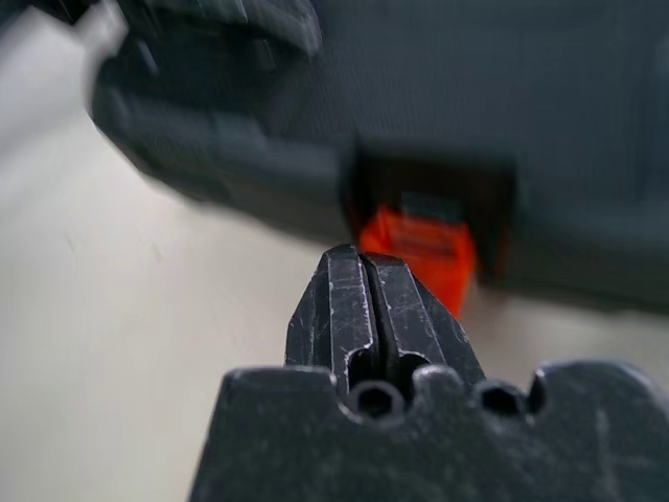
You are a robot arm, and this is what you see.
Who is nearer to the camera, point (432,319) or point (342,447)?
point (342,447)

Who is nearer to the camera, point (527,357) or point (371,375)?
point (371,375)

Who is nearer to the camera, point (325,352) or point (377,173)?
point (325,352)

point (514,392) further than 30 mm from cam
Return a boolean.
true

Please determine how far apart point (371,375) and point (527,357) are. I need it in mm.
approx. 78 mm

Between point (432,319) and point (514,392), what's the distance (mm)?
approx. 18 mm

